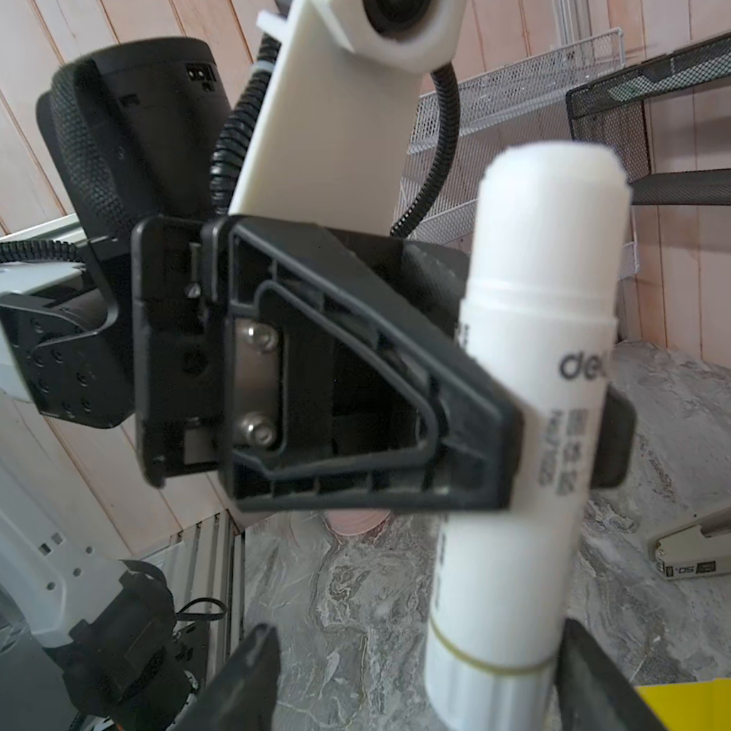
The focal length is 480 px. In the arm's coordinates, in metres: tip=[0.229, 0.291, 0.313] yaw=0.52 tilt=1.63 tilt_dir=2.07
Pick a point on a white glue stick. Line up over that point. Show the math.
White glue stick: pixel (539, 325)
Going straight down, the gripper lands: below the picture
Offset right in the picture ≈ 0.037 m
Offset up in the picture ≈ -0.003 m
Picture right, in the arm's axes = (cos(yaw), sin(yaw)) = (cos(0.52), sin(0.52)) = (0.868, 0.497)
Picture up, in the arm's axes = (-sin(yaw), cos(yaw)) = (-0.497, 0.868)
Move = offset right · picture right + offset up · picture up = 0.037 · (0.868, 0.497) + (-0.003) · (-0.497, 0.868) = (0.034, 0.016) m
Goal = tip + move = (0.229, 0.291) + (0.034, 0.016) = (0.263, 0.307) m
Distance to move = √(0.034² + 0.016²) = 0.038 m
Lined up before moving (within 0.02 m)? 0.038 ≥ 0.02, so no
